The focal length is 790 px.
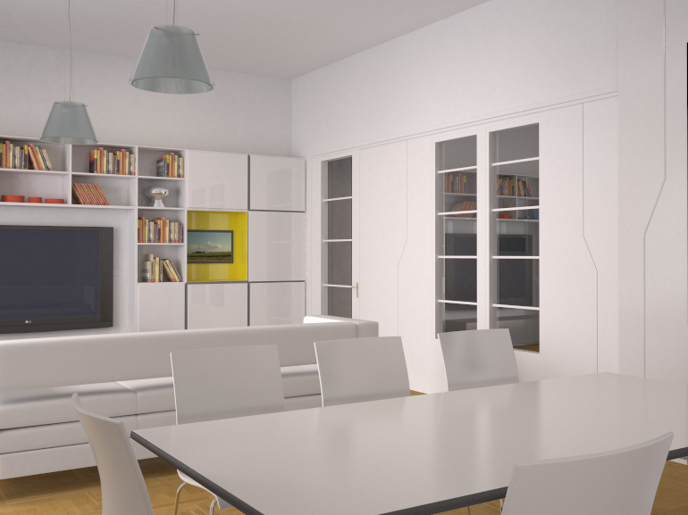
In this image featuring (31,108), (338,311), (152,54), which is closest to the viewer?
(152,54)

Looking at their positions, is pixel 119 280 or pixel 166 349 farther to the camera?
pixel 119 280

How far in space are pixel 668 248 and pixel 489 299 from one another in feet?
6.50

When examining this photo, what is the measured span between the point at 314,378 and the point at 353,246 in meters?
3.46

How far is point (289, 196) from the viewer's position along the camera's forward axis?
9459 millimetres

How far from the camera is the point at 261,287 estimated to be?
9272 millimetres

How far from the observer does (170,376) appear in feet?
15.8

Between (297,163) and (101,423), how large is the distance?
25.2 ft

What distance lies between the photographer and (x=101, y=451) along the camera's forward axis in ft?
6.78

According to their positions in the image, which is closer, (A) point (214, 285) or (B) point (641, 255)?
(B) point (641, 255)

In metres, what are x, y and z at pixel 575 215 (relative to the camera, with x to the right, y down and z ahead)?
(1.75, -0.32, 5.88)

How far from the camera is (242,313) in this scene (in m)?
9.15

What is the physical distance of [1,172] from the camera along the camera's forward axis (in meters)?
8.13

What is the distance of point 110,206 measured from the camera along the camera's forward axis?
8412mm

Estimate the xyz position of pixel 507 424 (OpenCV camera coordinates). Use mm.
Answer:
(579, 590, 2780)

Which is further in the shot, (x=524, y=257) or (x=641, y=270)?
(x=524, y=257)

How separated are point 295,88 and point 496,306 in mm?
4425

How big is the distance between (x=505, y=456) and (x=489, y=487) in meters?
0.33

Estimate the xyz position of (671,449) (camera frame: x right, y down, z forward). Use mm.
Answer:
(1009, 592, 2398)

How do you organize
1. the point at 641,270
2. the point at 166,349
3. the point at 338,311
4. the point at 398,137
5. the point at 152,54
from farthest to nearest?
the point at 338,311
the point at 398,137
the point at 641,270
the point at 166,349
the point at 152,54

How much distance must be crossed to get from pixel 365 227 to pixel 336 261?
129 cm

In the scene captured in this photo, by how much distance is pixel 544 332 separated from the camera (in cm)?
616

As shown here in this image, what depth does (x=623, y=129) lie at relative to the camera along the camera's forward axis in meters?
5.29
